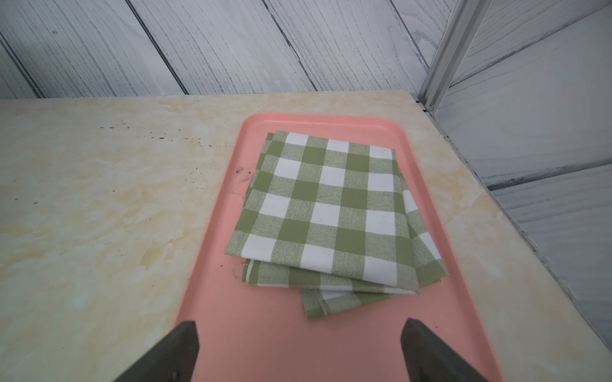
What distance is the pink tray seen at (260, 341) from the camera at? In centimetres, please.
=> 14.8 cm
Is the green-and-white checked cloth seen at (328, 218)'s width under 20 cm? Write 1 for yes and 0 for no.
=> 1
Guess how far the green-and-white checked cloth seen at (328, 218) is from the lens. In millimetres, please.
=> 191 mm
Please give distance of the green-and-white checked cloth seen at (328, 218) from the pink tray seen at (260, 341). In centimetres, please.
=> 10.2 cm
